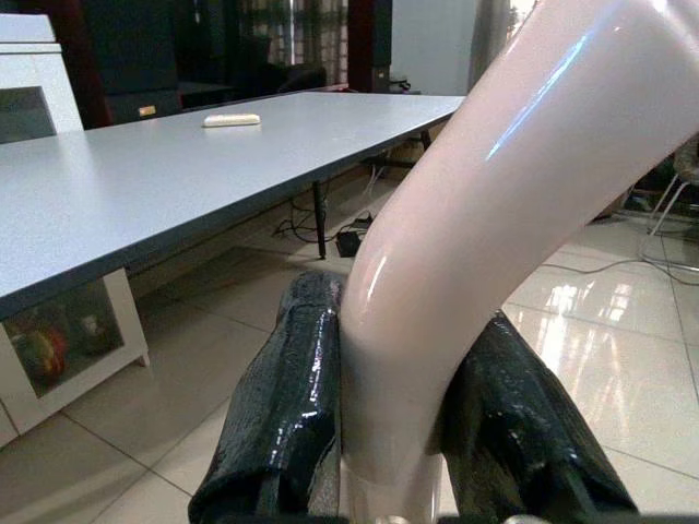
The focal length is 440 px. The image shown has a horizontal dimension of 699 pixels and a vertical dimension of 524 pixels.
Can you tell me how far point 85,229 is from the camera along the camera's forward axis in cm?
41.9

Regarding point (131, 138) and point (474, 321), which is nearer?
point (474, 321)

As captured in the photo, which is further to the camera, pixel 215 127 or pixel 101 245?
pixel 215 127

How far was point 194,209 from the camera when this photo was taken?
0.466 meters

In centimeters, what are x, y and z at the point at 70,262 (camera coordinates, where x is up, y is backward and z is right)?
(-0.3, -36.1, -23.0)

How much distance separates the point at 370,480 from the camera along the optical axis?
0.261ft

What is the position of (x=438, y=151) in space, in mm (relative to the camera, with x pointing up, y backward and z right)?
(15, -64, 13)

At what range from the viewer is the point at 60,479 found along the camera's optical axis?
2.959 feet

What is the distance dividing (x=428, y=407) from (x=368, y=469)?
18 millimetres

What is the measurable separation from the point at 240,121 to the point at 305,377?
0.956 meters

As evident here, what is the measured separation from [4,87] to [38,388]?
0.624m

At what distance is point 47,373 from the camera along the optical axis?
0.985 m

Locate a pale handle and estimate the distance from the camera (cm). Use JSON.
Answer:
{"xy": [481, 218], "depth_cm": 5.8}

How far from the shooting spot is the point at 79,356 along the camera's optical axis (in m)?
1.052

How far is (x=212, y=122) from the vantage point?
926 millimetres

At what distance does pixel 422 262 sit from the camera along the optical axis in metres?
0.061

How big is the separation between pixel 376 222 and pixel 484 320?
0.022 meters
